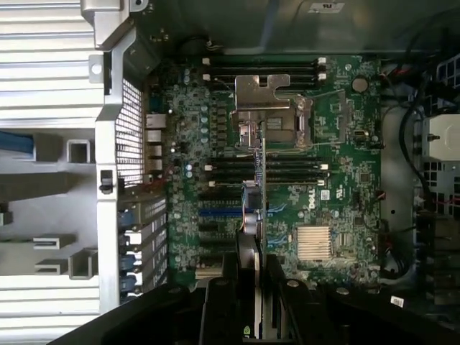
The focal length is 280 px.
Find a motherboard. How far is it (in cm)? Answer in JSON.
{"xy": [325, 194], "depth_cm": 37.2}
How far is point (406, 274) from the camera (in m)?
0.373
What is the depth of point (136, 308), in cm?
8.7
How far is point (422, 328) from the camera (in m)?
0.078
